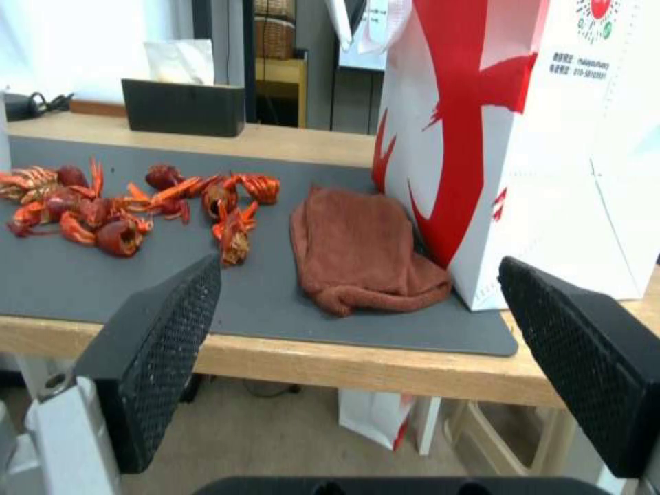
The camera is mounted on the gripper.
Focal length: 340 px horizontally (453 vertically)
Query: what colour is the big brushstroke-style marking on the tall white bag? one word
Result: Red
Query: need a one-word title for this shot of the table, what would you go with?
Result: Leftovers
Query: If I'm looking through this camera, how far away is the spot at pixel [168, 130]?
Result: 29 inches
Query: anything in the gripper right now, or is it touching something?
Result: Nothing, it's empty
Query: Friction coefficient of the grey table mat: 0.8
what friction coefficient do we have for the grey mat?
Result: The grey mat's friction coefficient is 0.8.
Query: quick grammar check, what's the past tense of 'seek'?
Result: Sought
